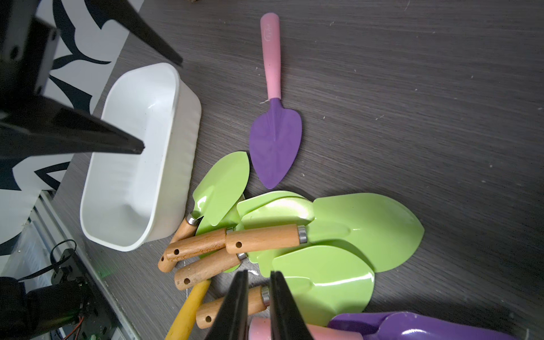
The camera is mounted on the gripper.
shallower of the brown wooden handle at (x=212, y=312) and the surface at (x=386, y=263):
The brown wooden handle at (x=212, y=312)
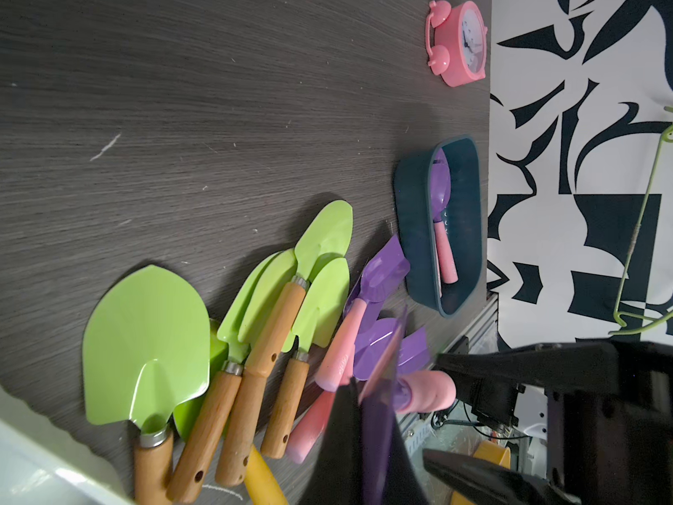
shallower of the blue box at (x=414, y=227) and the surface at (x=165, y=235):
The surface at (x=165, y=235)
